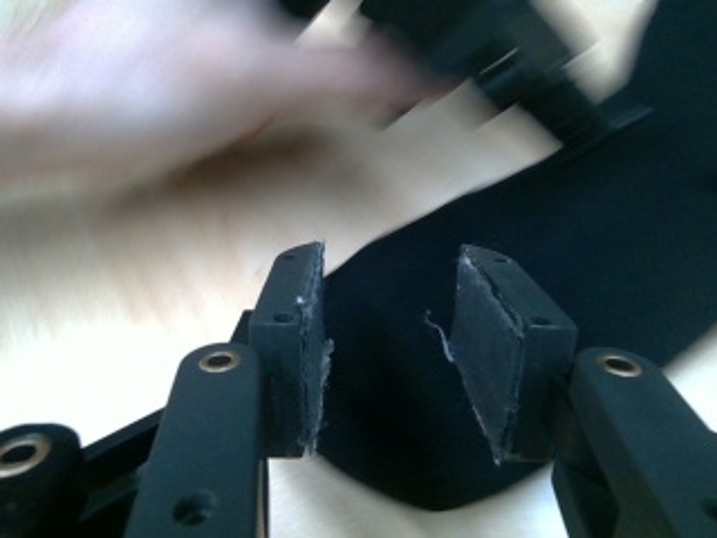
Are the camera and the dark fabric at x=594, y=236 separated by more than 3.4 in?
Yep.
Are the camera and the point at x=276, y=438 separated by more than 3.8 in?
Nope.
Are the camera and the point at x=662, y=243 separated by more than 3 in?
Yep.
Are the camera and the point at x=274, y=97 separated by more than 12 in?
Nope.
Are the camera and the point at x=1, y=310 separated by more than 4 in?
Yep.
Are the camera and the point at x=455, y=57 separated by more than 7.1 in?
Nope.
